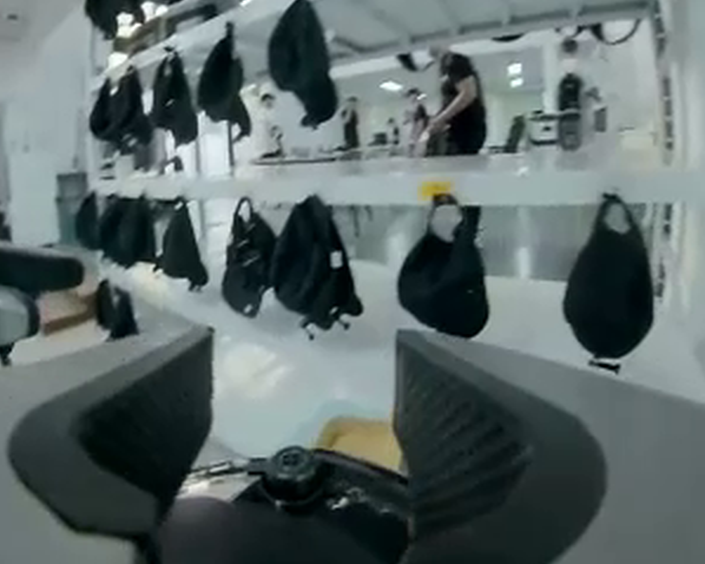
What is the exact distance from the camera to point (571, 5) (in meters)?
0.717

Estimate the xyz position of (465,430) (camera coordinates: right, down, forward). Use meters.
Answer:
(0.029, 0.040, 0.095)

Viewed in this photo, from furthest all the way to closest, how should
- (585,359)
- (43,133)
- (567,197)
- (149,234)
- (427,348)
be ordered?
(43,133)
(149,234)
(585,359)
(567,197)
(427,348)

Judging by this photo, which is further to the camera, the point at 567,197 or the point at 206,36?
the point at 206,36

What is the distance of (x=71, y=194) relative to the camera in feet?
10.918

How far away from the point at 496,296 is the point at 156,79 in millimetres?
1173

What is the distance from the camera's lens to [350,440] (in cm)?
56.2

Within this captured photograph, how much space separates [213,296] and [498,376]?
1049mm

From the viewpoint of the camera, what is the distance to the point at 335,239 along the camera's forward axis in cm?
69.2

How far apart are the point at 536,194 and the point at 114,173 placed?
1434mm

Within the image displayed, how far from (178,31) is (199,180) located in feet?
1.990

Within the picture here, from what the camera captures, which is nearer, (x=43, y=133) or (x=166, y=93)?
(x=166, y=93)

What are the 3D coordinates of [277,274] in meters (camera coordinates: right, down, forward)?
(-0.158, -0.011, 0.751)

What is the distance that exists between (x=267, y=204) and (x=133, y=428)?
2.545 feet

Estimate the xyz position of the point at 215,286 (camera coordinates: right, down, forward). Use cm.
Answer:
(-41.2, 2.8, 105.7)

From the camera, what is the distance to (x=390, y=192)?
637 mm

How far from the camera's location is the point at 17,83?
2.490 m

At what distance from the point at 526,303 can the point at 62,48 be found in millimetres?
5216

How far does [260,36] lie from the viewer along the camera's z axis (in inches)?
28.37

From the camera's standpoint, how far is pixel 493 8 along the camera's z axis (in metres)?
0.727

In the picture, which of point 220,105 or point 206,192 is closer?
point 220,105

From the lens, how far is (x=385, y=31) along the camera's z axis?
886mm

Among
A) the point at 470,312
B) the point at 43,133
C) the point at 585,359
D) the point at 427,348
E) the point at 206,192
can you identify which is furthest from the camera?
the point at 43,133
